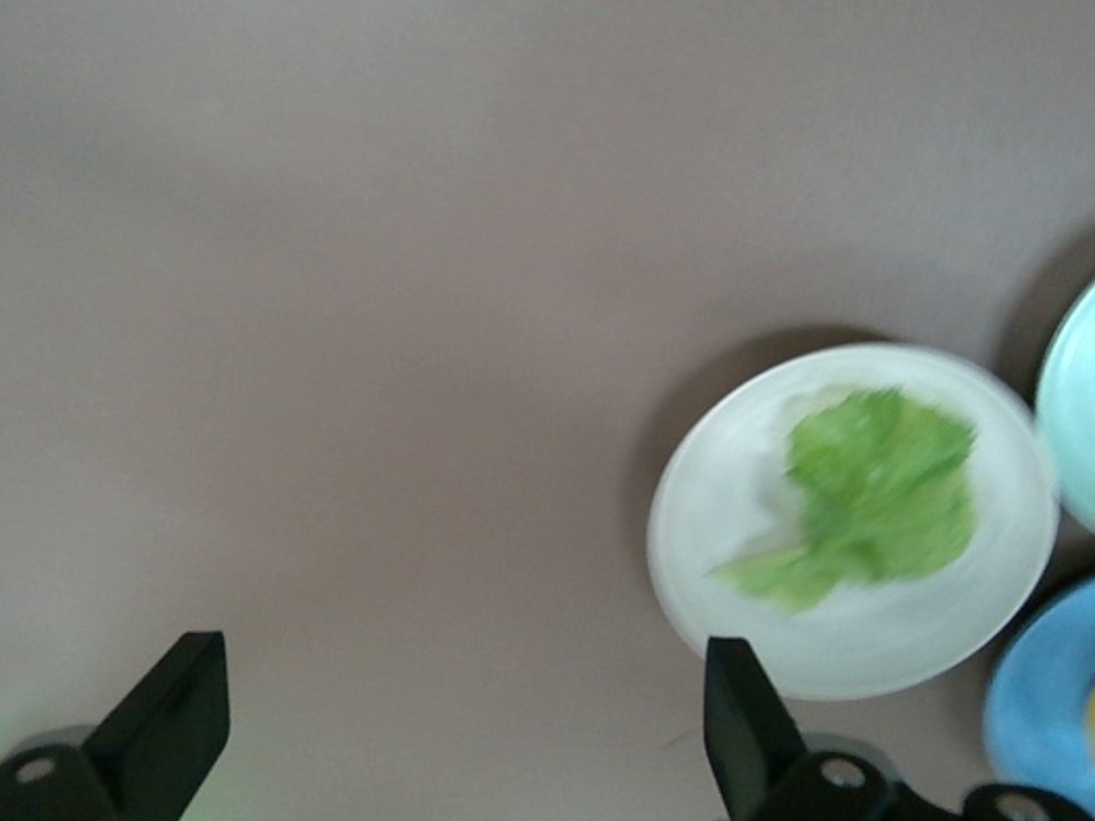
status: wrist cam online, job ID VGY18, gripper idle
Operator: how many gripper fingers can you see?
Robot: Two fingers.
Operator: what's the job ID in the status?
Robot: The job ID is VGY18.
Operator: What's the depth to the object at column 719, row 533?
Robot: 49.3 cm.
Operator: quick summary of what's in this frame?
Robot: A white plate with a green lettuce leaf sits on a plain grayish-brown surface, with parts of a light teal dish and a blue dish at the right edge and black gripper fingers at the bottom.
